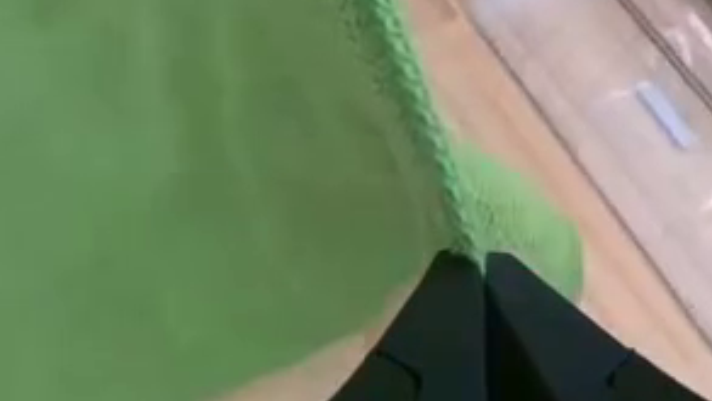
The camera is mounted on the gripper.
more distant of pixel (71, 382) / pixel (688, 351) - pixel (688, 351)
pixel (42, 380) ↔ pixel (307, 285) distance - 9 centimeters
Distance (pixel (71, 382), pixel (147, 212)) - 6 centimeters
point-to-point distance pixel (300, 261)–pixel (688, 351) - 16 centimeters
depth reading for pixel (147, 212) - 28 centimeters
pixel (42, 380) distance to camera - 25 centimeters
